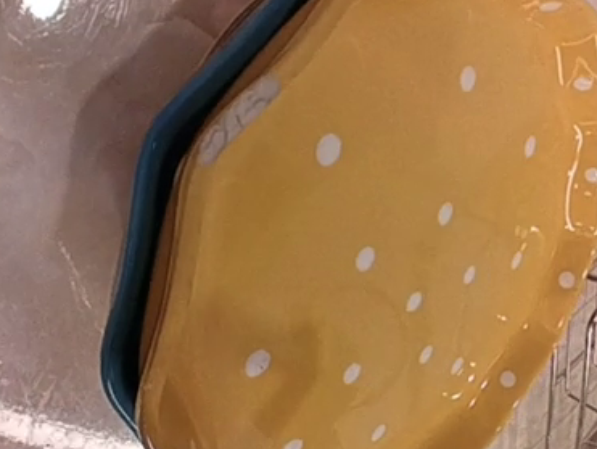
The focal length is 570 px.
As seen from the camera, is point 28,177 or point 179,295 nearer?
point 179,295

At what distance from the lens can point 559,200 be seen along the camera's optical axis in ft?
0.666

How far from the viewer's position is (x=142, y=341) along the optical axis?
105mm

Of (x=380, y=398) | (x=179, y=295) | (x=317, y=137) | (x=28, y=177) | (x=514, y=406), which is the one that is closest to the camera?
(x=179, y=295)

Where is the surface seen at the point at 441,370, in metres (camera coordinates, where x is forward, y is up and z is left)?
(0.193, -0.052, -0.051)

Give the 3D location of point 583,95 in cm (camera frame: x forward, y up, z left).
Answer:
(17.8, 4.6, -9.8)

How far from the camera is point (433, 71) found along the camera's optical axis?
13.8 centimetres

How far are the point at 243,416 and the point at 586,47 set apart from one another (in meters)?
0.152

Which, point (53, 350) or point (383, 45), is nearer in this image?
point (383, 45)

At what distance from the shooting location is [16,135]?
138mm

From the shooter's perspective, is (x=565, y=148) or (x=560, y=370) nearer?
(x=565, y=148)

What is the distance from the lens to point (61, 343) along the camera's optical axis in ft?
0.536

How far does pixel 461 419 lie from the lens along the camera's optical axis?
0.214 meters

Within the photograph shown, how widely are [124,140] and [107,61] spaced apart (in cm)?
2.3

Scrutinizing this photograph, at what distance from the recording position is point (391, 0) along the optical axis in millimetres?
119

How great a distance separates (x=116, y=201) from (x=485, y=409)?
16.4cm

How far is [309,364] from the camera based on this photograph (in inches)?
5.72

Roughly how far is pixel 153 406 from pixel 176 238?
31mm

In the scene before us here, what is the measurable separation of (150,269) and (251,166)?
28mm

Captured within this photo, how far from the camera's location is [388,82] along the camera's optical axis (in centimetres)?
12.9

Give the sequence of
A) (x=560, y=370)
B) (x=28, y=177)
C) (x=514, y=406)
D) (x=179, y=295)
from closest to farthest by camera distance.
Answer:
(x=179, y=295) < (x=28, y=177) < (x=514, y=406) < (x=560, y=370)

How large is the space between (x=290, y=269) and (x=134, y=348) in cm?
4.0

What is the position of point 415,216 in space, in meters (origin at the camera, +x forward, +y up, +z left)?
(0.153, 0.002, -0.032)
